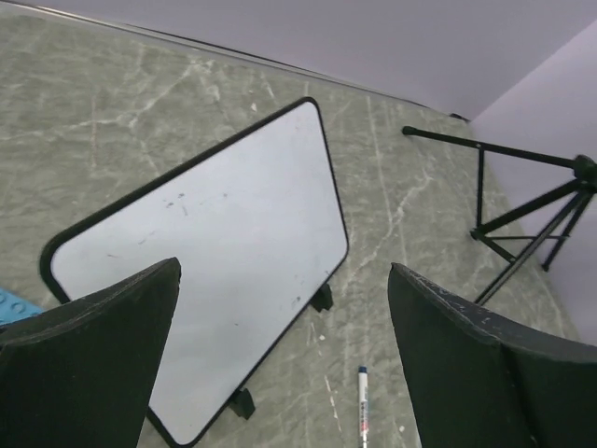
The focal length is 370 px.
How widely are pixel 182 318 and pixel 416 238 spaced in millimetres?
436

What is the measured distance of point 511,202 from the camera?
84.7cm

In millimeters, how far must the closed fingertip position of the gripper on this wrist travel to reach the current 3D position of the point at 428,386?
70

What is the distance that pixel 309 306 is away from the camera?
448mm

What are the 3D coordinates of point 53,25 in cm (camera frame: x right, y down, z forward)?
(-31.2, -25.7, 46.2)

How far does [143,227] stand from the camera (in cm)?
24.9

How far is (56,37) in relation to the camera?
1.494ft

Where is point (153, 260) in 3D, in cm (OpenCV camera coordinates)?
(-10.2, 2.4, 25.7)

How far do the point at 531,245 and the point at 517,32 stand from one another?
477 millimetres

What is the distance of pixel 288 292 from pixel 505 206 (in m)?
0.651

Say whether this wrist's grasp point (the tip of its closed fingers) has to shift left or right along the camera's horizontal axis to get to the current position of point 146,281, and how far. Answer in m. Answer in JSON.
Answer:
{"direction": "left", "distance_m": 0.043}

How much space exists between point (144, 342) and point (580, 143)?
2.999 feet

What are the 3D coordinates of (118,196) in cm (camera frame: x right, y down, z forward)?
(-19.6, -3.3, 39.7)

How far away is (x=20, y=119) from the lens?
0.386 m

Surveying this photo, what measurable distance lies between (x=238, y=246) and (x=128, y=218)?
10.5cm

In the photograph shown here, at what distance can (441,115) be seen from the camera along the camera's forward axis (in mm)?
878

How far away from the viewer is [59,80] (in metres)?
0.429

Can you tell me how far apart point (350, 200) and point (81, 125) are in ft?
1.227

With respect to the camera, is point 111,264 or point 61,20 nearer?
point 111,264

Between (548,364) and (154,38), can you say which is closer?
(548,364)

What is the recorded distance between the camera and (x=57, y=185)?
14.67 inches

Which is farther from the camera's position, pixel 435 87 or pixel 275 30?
pixel 435 87

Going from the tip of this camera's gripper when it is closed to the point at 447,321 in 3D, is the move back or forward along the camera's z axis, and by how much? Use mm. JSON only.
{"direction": "back", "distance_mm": 60}

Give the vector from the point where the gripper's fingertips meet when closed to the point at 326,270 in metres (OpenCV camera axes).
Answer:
(0.042, 0.036, 0.296)

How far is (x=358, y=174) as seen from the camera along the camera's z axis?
2.013 feet

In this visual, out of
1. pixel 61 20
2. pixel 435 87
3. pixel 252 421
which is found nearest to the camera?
pixel 252 421

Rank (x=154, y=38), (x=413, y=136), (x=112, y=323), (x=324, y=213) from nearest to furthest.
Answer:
(x=112, y=323) < (x=324, y=213) < (x=154, y=38) < (x=413, y=136)
